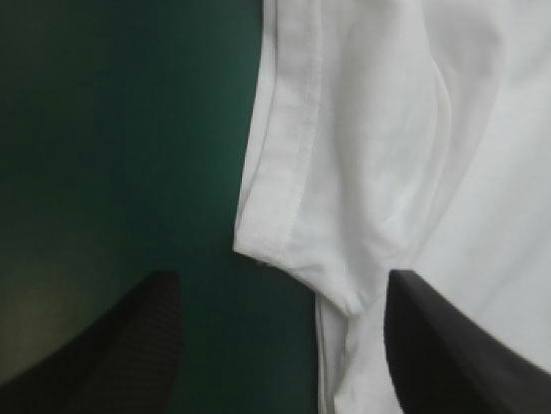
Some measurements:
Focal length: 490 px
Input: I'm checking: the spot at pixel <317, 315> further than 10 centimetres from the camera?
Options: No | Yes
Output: Yes
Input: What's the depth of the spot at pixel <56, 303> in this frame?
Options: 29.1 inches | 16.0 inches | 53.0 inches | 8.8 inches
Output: 8.8 inches
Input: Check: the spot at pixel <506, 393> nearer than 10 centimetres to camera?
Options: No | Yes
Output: Yes
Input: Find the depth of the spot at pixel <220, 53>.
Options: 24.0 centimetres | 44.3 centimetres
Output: 24.0 centimetres
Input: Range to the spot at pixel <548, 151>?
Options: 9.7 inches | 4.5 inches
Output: 9.7 inches
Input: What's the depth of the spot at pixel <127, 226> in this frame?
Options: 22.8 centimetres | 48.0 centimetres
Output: 22.8 centimetres
